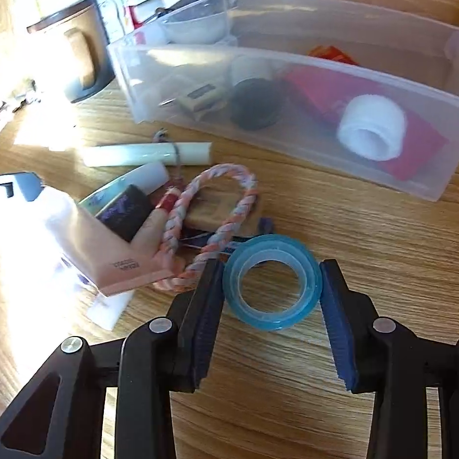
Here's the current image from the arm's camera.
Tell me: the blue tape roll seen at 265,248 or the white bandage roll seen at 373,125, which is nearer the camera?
blue tape roll

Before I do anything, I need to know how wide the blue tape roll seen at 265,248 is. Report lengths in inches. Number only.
1.5

